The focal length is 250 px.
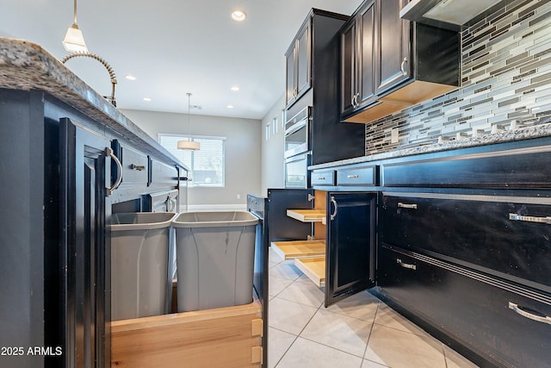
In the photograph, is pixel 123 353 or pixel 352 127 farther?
pixel 352 127

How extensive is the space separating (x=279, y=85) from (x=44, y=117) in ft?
15.5

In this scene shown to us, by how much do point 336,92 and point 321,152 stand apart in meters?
0.60

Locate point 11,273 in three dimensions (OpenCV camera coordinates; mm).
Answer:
(-424, 144, 408)

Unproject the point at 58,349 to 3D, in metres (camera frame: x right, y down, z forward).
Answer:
(-0.38, 0.29, 0.44)

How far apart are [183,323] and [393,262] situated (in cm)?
119

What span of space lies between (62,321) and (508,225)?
1.29m

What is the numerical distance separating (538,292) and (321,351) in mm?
846

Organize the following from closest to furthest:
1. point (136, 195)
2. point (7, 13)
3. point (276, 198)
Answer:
point (136, 195) < point (276, 198) < point (7, 13)

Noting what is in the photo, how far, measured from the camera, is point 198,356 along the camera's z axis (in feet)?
2.32

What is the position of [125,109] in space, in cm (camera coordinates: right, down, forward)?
(-380, -190, 644)

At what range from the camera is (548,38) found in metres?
1.23

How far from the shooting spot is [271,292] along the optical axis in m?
1.83

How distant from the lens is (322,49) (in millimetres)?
2369

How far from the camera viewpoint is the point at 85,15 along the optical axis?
9.31 ft

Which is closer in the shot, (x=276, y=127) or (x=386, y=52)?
(x=386, y=52)

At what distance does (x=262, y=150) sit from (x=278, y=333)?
622 centimetres

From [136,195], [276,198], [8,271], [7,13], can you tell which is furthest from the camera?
[7,13]

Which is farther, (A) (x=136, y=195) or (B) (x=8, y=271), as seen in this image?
(A) (x=136, y=195)

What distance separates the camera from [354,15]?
7.18ft

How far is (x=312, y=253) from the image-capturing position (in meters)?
2.01

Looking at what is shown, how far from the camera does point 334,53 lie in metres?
2.41

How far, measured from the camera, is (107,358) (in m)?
0.62
